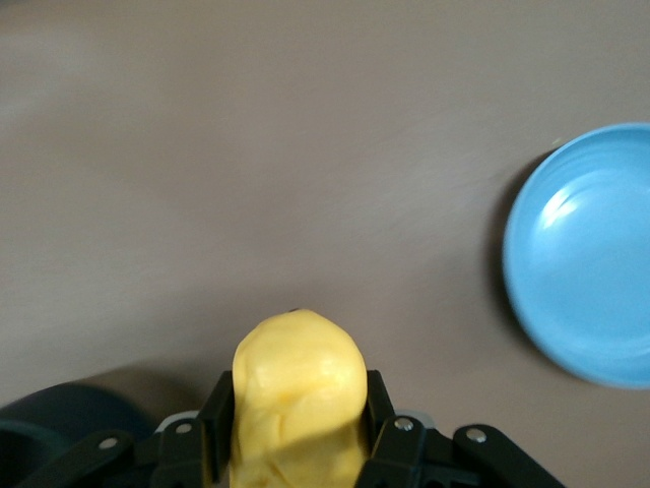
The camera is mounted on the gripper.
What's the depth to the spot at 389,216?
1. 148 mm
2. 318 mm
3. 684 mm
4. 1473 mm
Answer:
2. 318 mm
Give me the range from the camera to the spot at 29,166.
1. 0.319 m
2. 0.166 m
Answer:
1. 0.319 m
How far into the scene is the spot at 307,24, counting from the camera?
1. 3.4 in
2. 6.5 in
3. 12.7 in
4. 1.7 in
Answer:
3. 12.7 in
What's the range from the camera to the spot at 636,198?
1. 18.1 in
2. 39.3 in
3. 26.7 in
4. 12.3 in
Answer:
4. 12.3 in
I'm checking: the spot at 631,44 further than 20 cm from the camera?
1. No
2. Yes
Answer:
2. Yes
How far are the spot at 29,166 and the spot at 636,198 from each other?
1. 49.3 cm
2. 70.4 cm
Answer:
1. 49.3 cm
